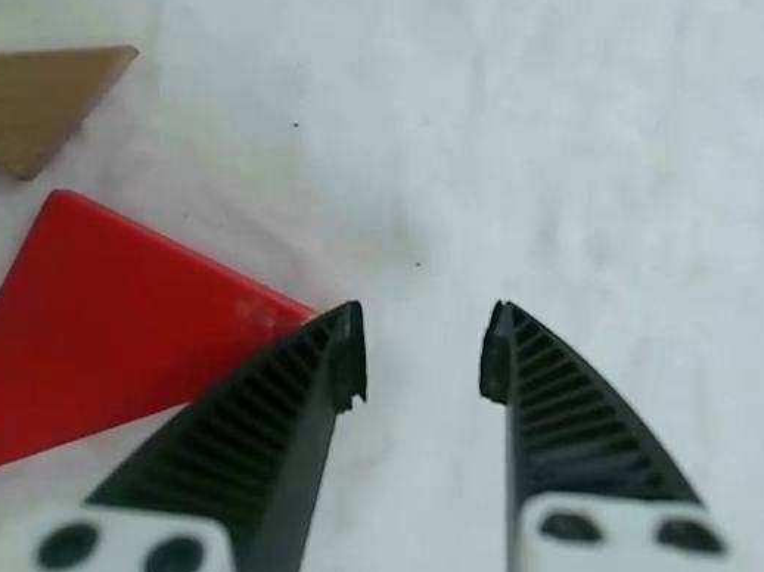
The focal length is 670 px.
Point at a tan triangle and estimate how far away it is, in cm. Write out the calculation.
Position in the image: (19, 93)
Edges: (23, 52), (30, 179)
Span in pixels = √((30 − 23)² + (179 − 52)²) = 127 px
Actual span ≈ 2.7 cm
Depth = focal length × actual span ÷ span in pixels = 670 × 2.7 ÷ 127 = 14.2 cm
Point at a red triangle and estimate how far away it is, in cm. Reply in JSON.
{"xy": [103, 316], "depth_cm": 14.3}
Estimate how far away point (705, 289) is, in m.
0.16
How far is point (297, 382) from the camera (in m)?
0.11
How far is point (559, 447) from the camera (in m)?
0.09
